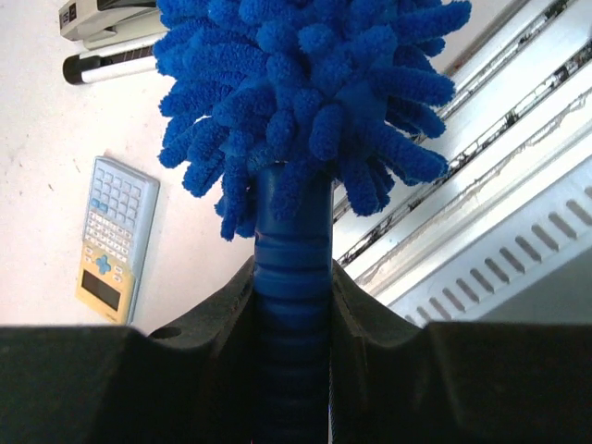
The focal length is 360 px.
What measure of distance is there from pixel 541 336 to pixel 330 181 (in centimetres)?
8.2

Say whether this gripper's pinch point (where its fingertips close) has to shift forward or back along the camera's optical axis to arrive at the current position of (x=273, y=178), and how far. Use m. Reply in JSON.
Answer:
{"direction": "back", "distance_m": 0.043}

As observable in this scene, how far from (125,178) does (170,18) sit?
26.1 centimetres

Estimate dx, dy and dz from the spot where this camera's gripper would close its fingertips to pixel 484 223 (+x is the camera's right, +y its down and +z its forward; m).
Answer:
(0.120, -0.017, 0.077)

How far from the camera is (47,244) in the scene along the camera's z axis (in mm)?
437

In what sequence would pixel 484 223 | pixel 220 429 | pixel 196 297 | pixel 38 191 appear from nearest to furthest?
pixel 220 429 → pixel 484 223 → pixel 196 297 → pixel 38 191

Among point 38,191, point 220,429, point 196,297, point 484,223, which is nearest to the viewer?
point 220,429

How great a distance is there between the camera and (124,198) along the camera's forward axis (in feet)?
1.131

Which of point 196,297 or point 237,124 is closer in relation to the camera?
point 237,124

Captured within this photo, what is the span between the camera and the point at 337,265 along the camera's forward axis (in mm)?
132

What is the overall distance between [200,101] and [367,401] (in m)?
0.088

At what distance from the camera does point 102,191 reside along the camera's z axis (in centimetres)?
35.7

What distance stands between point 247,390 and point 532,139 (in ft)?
0.694

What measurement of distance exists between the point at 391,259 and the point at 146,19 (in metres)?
0.280

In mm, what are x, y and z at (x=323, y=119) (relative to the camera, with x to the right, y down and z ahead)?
(7, -26, 94)

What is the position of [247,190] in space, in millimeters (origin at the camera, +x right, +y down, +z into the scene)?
(-15, -10, 113)

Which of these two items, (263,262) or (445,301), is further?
(445,301)

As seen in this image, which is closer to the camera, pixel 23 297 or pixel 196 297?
pixel 196 297

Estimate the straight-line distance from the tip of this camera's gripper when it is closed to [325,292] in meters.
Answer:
0.038

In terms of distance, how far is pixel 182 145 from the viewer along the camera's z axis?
0.108 meters

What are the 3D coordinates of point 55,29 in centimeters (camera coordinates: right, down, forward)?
(-25.8, -20.6, 38.5)

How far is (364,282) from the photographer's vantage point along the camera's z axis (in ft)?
0.871

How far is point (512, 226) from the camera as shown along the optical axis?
22.0 cm

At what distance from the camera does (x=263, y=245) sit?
11.2cm

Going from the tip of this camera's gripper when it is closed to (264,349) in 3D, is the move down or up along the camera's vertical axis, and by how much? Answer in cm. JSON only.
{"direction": "down", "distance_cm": 2.1}

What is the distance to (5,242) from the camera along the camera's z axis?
0.480 m

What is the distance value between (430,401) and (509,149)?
8.52 inches
